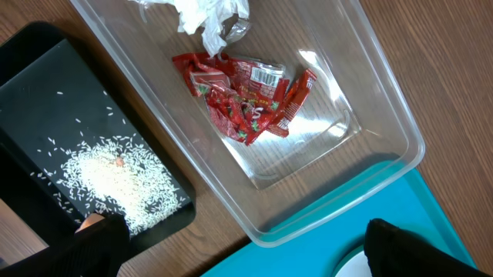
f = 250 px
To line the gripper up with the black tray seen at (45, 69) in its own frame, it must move 0.018m up.
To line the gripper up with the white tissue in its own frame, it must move 0.076m up.
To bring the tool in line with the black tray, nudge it left.
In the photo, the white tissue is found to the left of the gripper.
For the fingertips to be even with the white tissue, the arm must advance 0.195m.
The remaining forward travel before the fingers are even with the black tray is 0.226m.
